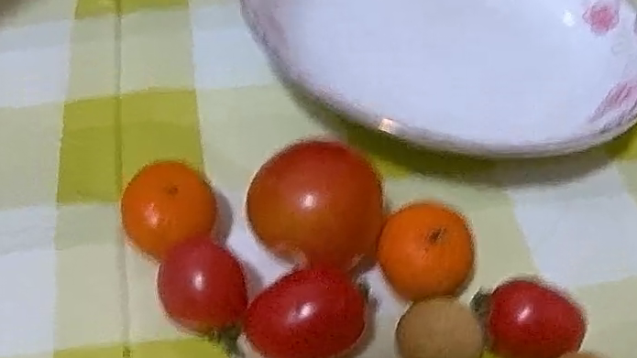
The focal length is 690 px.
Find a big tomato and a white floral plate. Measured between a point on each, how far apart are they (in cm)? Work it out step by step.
Big tomato: at (314, 203), depth ≈ 19.9 cm
White floral plate: at (446, 25), depth ≈ 30.2 cm
Difference in the image plane ≈ 10.9 cm
Depth difference = 30.2 − 19.9 = 10.3 cm
Distance = √(difference in the image plane² + depth difference²) = √(10.9² + 10.3²) = 15.0 cm
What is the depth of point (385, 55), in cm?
28.3
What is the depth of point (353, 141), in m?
0.262
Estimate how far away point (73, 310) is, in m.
0.204
